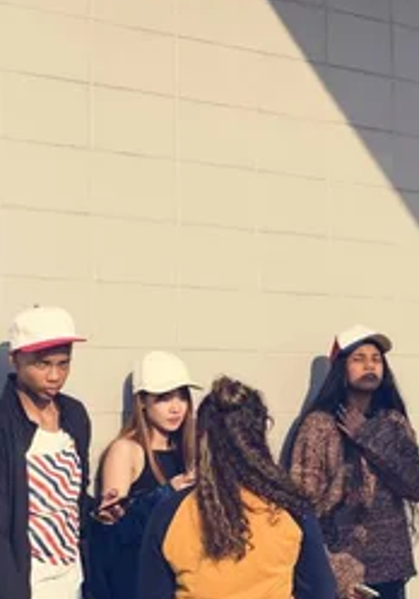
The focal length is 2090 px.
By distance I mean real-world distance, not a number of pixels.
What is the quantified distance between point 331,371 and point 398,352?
2.40ft

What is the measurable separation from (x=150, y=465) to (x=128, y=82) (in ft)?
5.09

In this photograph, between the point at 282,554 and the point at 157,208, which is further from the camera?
the point at 157,208

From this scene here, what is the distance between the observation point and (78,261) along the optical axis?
26.8 feet

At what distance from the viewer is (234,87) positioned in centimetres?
889

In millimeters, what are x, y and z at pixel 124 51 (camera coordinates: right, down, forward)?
(-344, -998, 8403)

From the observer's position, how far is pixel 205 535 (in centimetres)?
663

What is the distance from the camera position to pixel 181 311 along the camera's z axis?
8.56 meters

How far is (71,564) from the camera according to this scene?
770cm

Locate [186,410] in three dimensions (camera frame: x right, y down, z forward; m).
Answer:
(-0.09, 0.43, 8.18)

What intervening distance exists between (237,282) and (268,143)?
0.65 m

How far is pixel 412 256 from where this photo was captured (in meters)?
9.74

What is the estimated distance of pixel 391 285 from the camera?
9.60m

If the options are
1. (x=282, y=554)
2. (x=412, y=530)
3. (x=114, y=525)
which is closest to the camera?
(x=282, y=554)

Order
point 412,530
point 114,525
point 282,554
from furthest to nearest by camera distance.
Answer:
point 412,530, point 114,525, point 282,554

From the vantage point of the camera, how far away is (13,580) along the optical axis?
290 inches

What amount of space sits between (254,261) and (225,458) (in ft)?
7.69

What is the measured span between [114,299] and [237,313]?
733 mm

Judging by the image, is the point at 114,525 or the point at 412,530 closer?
the point at 114,525

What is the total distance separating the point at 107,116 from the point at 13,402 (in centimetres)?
137

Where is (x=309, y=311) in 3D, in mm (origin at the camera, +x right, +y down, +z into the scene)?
(439, 53, 9163)

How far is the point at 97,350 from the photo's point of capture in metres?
8.22
